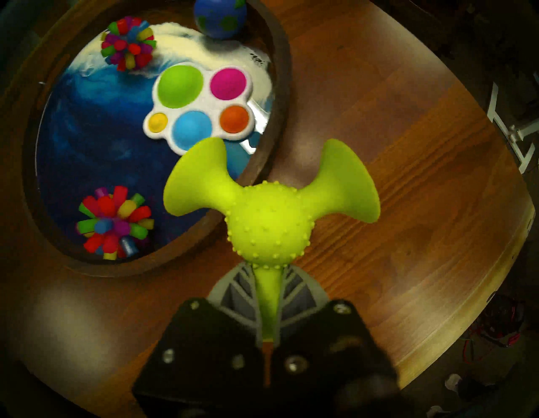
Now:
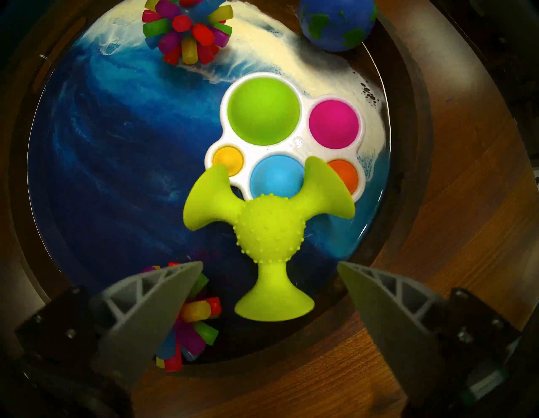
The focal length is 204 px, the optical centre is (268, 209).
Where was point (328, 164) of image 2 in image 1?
[225, 110]
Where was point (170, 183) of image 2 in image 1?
[124, 146]
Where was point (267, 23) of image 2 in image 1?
[185, 32]
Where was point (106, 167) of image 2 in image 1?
[86, 145]
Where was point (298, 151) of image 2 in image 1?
[203, 106]
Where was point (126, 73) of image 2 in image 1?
[98, 85]
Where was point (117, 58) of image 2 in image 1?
[93, 77]
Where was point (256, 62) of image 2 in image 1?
[176, 58]
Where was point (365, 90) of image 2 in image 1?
[253, 57]
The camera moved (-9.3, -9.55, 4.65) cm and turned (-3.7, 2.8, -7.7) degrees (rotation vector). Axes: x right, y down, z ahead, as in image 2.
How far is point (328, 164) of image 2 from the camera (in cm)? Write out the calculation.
In image 1: (225, 110)
Lens distortion: small
With the camera's turn undone = (225, 110) rotated by (3.7, -2.8, 7.7) degrees = (228, 86)
Parallax in x = 228 − 328 = -100 px
Pixels from centre = 228 − 268 = -40 px
Depth = (focal length × move right − pixels from centre × move ahead) / parallax = (204 × (-9.3) − (-40) × 4.65) / (-100) = (-1897.2 − (-186)) / (-100) = -1711.2 / (-100) = 17.1 cm
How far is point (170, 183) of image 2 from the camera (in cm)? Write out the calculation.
In image 1: (124, 146)
Lens distortion: too large to triangulate
Estimated depth ≈ 17.3 cm
